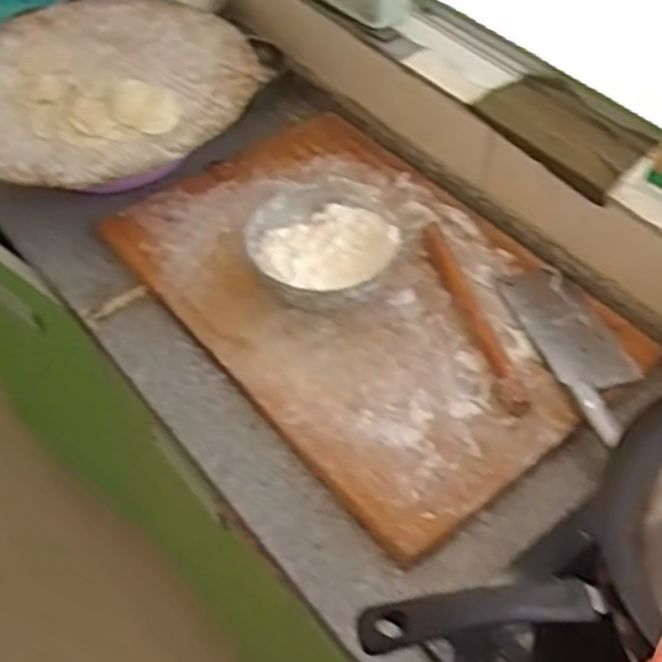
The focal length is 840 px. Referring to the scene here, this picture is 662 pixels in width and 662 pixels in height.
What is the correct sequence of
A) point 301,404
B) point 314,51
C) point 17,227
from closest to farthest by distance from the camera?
point 301,404 < point 17,227 < point 314,51

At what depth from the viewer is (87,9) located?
120.2 centimetres

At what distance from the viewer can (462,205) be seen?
1085 mm

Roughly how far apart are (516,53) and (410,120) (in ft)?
0.546

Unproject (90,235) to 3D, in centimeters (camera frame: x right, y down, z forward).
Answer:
(-31.4, -12.5, 108.5)

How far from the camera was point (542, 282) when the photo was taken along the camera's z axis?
100.4cm

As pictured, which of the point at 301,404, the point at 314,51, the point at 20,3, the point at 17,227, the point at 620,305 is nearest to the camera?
the point at 301,404

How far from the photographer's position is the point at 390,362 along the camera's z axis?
92.6cm

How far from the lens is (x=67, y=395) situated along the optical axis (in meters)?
1.203

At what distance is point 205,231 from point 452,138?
0.339m

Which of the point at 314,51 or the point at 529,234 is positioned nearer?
the point at 529,234

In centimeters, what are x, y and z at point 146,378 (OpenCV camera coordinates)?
(-20.6, 5.3, 92.9)

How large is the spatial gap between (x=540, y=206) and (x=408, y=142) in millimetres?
248

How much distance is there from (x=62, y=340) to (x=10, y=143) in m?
0.283

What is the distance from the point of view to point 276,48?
4.074 feet

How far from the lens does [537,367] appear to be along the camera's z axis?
2.968 ft

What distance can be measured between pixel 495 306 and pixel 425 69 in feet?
1.053

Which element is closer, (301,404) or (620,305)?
(301,404)

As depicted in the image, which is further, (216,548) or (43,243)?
(216,548)

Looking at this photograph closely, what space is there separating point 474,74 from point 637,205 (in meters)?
0.286

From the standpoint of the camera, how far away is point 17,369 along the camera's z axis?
1.204 m

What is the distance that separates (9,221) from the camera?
107.7 cm

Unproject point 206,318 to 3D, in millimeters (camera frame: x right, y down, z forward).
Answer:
(-145, -15, 975)
